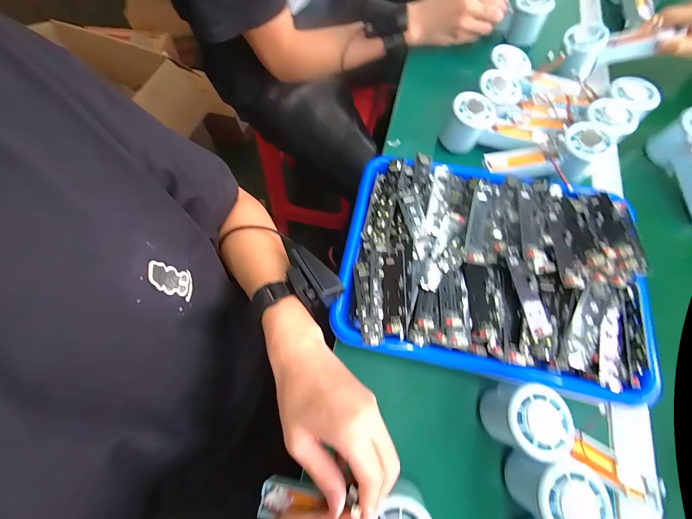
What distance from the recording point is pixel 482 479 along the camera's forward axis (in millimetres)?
308

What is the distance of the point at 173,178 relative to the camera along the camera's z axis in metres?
0.24

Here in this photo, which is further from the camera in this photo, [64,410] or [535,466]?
[535,466]

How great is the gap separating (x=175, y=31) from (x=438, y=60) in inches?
60.09

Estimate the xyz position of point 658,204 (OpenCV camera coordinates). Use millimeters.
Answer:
(478, -84, 454)

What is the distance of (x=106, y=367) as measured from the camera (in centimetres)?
19.1

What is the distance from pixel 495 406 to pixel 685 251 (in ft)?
1.91

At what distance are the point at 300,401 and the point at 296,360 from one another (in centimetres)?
3.4

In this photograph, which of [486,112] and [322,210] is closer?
[486,112]

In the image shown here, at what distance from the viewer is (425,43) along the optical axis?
504 millimetres

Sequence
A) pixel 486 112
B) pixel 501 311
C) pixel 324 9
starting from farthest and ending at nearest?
pixel 324 9 → pixel 486 112 → pixel 501 311

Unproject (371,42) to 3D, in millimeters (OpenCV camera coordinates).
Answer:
(43, -366, 500)

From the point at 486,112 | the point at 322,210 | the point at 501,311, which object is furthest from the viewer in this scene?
the point at 322,210

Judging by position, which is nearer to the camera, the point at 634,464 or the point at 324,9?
the point at 634,464

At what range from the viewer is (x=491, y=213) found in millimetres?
328

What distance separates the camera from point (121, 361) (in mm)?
200

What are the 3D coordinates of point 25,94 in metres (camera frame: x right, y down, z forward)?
(-0.176, -0.090, 0.162)

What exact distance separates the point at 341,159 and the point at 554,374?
50.5 cm

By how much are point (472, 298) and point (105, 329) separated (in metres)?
0.32

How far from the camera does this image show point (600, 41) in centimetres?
43.4

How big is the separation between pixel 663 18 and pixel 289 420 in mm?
702

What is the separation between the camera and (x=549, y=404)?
266 mm

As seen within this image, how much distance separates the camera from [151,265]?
0.22 m
